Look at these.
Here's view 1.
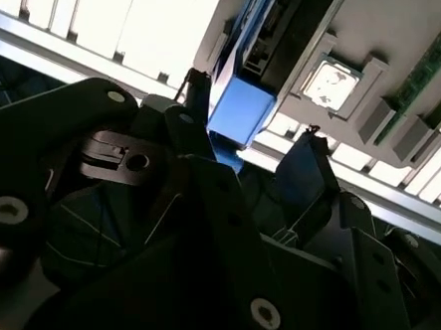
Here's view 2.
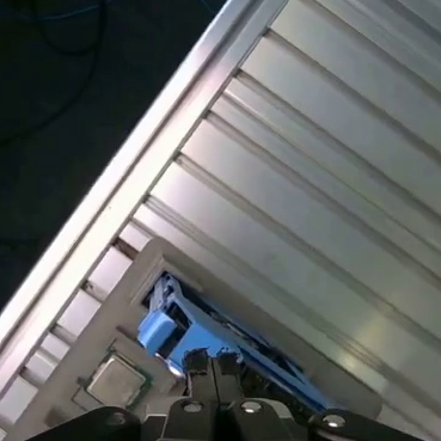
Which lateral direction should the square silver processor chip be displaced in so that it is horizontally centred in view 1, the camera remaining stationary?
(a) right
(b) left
(b)
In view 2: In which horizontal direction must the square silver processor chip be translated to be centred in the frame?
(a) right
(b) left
(a)
